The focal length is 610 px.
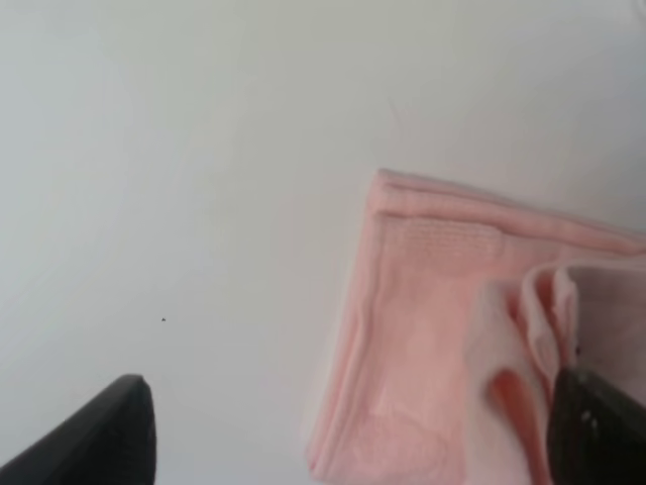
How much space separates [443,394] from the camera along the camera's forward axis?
25.3 centimetres

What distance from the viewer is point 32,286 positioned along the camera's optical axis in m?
0.240

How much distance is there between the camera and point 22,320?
242 mm

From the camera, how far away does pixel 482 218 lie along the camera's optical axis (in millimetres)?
242

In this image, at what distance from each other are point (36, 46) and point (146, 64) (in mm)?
38

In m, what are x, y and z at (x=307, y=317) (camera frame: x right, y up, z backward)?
(-0.006, -0.032, -0.249)

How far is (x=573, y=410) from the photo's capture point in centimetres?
9.7

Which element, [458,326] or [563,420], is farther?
[458,326]

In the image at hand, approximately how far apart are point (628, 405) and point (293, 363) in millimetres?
176

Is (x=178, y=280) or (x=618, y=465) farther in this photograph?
(x=178, y=280)

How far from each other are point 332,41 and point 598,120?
0.348 ft

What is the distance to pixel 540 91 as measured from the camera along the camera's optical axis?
0.767 feet

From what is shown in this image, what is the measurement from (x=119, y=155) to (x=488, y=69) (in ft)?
0.463

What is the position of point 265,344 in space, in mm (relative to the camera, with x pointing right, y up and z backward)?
(-23, -43, -251)

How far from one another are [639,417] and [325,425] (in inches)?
7.39

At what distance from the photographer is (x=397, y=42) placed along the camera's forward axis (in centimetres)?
22.7

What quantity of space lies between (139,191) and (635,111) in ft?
0.630

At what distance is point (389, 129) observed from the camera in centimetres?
23.4

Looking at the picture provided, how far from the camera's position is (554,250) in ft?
0.796

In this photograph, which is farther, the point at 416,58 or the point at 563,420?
the point at 416,58

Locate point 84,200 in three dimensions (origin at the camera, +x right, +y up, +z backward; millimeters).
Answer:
(-90, 15, -234)
